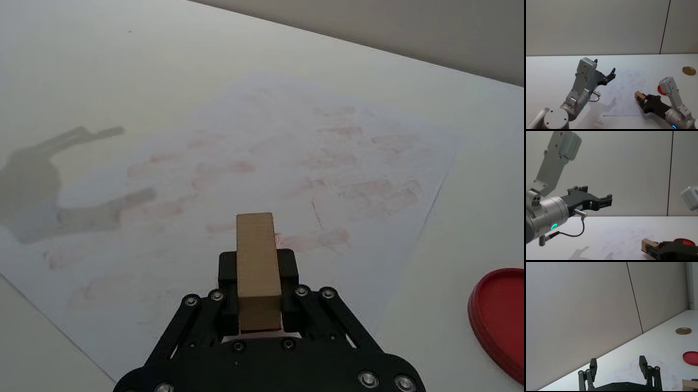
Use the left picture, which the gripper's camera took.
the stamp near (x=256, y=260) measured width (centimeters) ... 1.8
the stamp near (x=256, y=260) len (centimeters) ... 5.3
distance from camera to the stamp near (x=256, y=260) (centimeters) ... 16.1
